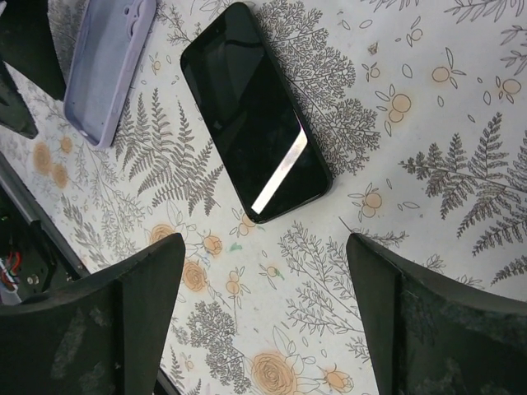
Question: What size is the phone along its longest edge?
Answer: I'd say 5.8 inches.

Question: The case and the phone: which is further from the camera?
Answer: The case, I'd say.

